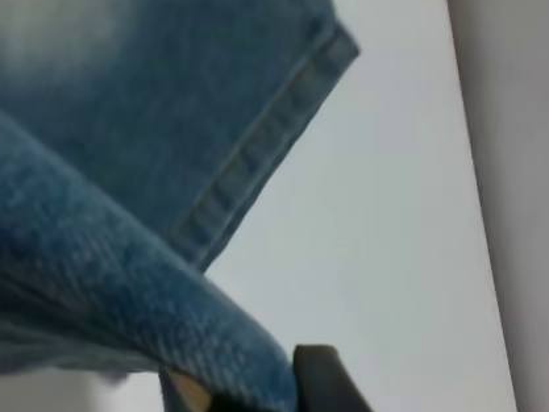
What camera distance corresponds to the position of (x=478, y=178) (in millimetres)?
476

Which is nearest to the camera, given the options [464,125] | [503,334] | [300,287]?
[300,287]

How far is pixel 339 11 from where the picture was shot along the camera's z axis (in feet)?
1.209

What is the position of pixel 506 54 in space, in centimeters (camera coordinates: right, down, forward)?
(12.1, -7.9, 42.4)

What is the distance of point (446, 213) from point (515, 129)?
0.058m

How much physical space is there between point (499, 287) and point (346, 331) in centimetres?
14.2

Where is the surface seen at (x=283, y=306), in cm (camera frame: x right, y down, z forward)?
(0.4, 4.7, 37.6)

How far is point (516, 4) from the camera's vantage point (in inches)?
15.99

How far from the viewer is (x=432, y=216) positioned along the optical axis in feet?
1.446

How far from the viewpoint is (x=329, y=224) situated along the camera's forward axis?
38.8 cm

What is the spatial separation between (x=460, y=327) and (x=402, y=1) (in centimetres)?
19.4

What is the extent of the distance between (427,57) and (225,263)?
6.23 inches

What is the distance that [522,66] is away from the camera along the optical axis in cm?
42.1

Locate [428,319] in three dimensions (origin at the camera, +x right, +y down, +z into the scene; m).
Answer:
(0.086, 0.064, 0.453)

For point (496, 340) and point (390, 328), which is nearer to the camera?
point (390, 328)

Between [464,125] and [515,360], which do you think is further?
[515,360]

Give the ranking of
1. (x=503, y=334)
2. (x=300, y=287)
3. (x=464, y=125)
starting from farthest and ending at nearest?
(x=503, y=334)
(x=464, y=125)
(x=300, y=287)

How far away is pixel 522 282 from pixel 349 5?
0.705 feet

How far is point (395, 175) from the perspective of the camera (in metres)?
0.415

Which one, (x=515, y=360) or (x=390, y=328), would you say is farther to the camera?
(x=515, y=360)

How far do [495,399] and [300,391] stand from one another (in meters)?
0.440

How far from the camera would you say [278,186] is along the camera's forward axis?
14.23 inches

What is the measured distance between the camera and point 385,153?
407 millimetres
